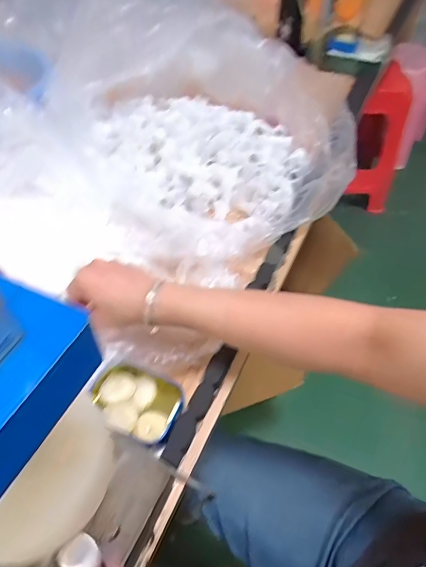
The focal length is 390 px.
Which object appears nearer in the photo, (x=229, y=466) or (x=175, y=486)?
(x=175, y=486)

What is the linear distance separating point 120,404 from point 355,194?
4.976 ft

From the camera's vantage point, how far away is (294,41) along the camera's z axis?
123.2 cm

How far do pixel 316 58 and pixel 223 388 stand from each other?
3.545ft

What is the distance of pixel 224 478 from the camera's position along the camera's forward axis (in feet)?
1.674

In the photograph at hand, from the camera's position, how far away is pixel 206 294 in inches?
15.55

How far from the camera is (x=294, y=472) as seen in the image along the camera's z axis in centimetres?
51.6

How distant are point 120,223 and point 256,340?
1.052 ft

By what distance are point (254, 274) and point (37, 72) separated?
1.832 ft

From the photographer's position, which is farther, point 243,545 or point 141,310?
point 243,545

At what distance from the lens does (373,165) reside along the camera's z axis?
5.996 ft

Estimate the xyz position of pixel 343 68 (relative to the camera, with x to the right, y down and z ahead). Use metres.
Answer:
(0.338, -0.557, 1.009)

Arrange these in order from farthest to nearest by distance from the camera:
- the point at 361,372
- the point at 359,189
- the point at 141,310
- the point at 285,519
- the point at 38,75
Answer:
the point at 359,189 → the point at 38,75 → the point at 285,519 → the point at 141,310 → the point at 361,372

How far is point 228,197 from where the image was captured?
63.2 cm

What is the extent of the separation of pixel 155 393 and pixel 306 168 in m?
0.442

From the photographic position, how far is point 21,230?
0.587 m

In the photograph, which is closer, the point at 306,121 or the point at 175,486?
the point at 175,486

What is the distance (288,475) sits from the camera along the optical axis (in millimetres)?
512

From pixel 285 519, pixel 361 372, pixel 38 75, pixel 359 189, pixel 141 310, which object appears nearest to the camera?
pixel 361 372

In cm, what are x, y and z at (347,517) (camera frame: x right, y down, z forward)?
(15.9, 27.5, 45.9)

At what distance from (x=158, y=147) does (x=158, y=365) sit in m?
0.385

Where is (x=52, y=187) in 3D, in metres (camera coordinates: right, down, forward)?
(-0.237, -0.142, 0.577)

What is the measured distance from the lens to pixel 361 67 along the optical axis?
1003mm
